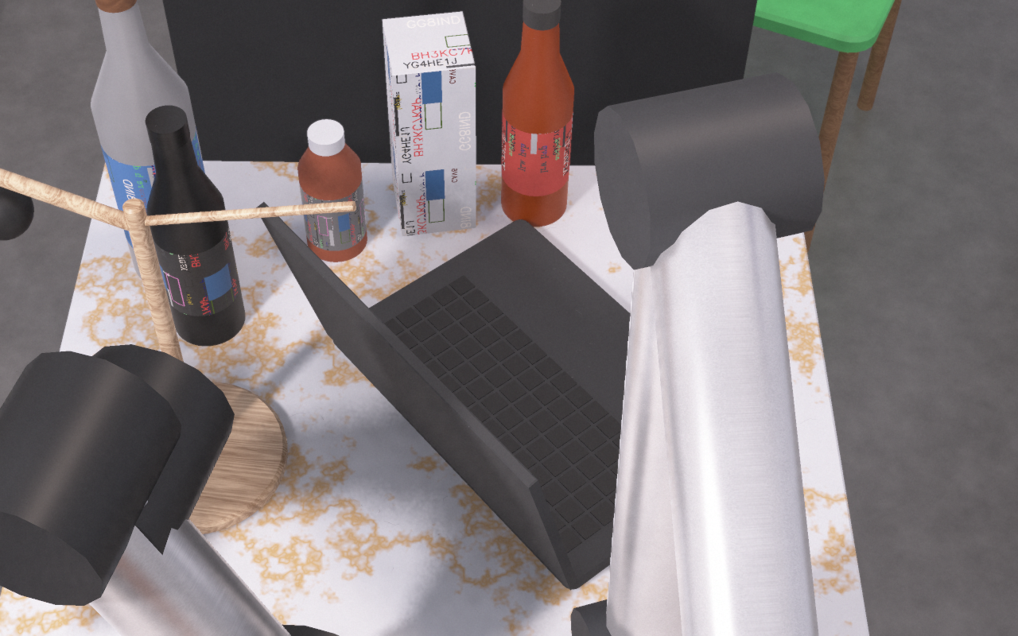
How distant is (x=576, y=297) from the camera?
1.286m

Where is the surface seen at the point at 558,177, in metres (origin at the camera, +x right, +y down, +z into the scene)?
(0.043, -0.122, 1.315)

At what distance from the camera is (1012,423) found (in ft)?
7.455

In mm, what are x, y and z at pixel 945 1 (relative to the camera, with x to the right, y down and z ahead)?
(838, -607, 2896)

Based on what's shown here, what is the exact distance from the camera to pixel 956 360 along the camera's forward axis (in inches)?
92.38

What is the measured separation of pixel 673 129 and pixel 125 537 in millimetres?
345

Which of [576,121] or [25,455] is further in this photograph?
[576,121]

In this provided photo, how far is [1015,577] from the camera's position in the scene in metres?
2.106

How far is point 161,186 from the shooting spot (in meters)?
1.138

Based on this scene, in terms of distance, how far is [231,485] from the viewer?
1160 millimetres

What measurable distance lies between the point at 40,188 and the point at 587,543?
47.1cm

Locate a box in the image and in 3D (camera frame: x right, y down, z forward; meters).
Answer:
(432, 122), at (-0.063, -0.161, 1.242)

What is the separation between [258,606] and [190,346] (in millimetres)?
440

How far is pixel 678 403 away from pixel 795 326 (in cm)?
67.9

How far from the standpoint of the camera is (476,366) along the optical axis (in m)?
1.237

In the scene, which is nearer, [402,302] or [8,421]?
[8,421]

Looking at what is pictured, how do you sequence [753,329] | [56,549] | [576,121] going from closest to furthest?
[753,329]
[56,549]
[576,121]

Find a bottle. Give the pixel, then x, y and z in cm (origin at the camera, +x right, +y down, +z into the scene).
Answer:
(332,183), at (-14.6, -11.2, 125.1)

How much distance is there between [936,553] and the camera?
6.982 ft
